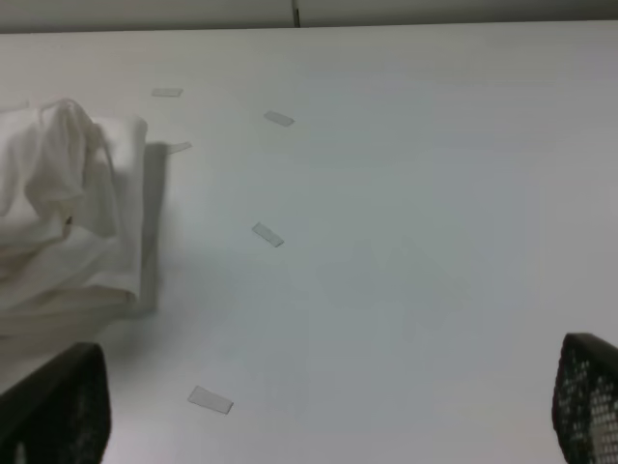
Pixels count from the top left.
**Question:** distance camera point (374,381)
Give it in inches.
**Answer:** 14.6 inches.

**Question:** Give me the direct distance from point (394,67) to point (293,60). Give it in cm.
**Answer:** 10.7 centimeters.

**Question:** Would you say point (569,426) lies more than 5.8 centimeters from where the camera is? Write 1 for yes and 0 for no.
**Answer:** 1

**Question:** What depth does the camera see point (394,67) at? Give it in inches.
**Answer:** 23.4 inches.

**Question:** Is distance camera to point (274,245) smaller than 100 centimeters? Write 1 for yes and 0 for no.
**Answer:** 1

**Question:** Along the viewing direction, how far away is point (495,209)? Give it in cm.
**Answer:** 45.6 centimeters.

